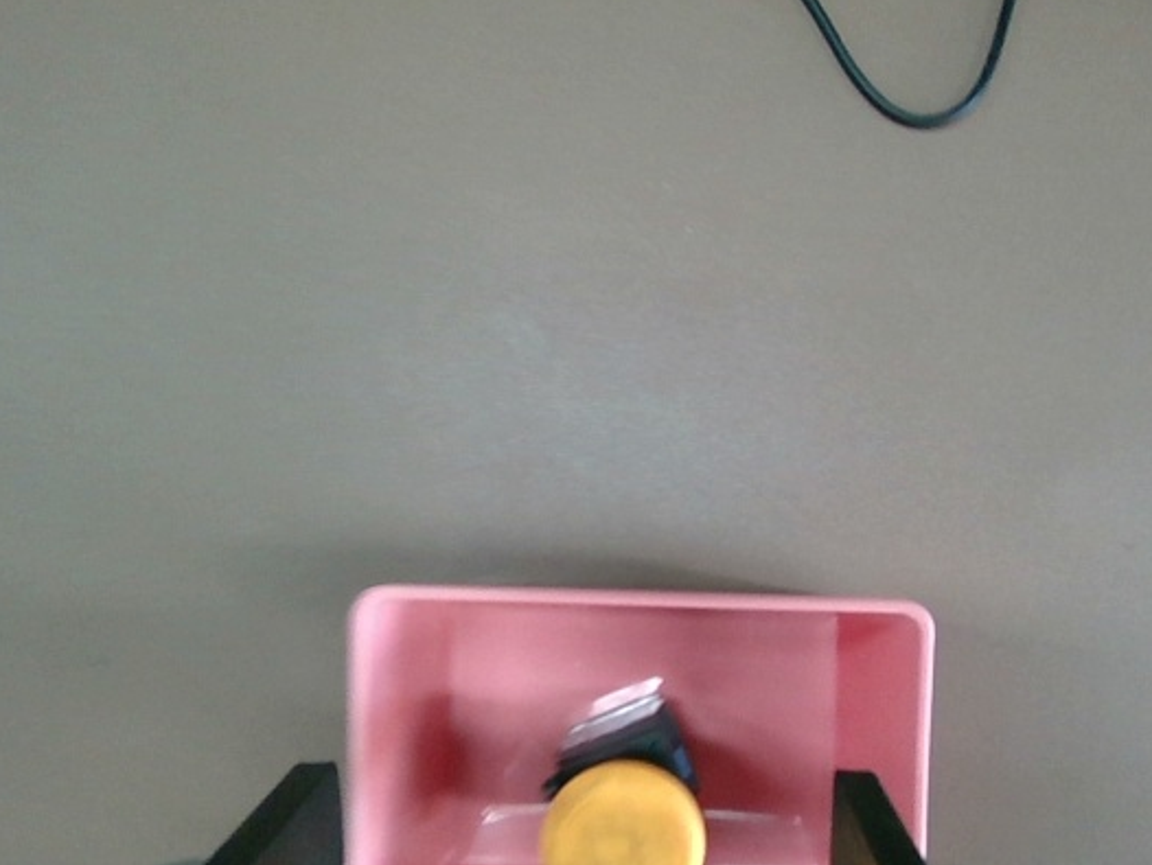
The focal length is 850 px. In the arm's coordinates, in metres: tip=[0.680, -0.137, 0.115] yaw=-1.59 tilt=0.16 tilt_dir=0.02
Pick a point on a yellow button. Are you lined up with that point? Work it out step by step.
Yellow button: at (625, 842)
Where the gripper would land: (615, 680)
Error right in the image ~ 0.004 m
Error up in the image ~ -0.022 m
Image right, in the arm's axes = (cos(yaw), sin(yaw)) = (cos(-1.59), sin(-1.59)) = (-0.019, -1.000)
Image up, in the arm's axes = (-sin(yaw), cos(yaw)) = (1.000, -0.019)
Move = error right * image right + error up * image up = 0.004 * (-0.019, -1.000) + (-0.022) * (1.000, -0.019) = (-0.022, -0.004) m
New position = tip + move = (0.680, -0.137) + (-0.022, -0.004) = (0.658, -0.141) m
Distance to move = sqrt((-0.022)**2 + (-0.004)**2) = 0.022 m
Lined up (within 0.02 m)? 0.022 >= 0.02, so no
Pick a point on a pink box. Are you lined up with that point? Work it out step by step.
Pink box: at (885, 679)
Where the gripper would land: (615, 680)
Error right in the image ~ 0.077 m
Error up in the image ~ 0.006 m
Image right, in the arm's axes = (cos(yaw), sin(yaw)) = (cos(-1.59), sin(-1.59)) = (-0.019, -1.000)
Image up, in the arm's axes = (-sin(yaw), cos(yaw)) = (1.000, -0.019)
Move = error right * image right + error up * image up = 0.077 * (-0.019, -1.000) + 0.006 * (1.000, -0.019) = (0.005, -0.077) m
New position = tip + move = (0.680, -0.137) + (0.005, -0.077) = (0.685, -0.214) m
Distance to move = sqrt(0.005**2 + (-0.077)**2) = 0.077 m
Lined up (within 0.02 m)? 0.077 >= 0.02, so no
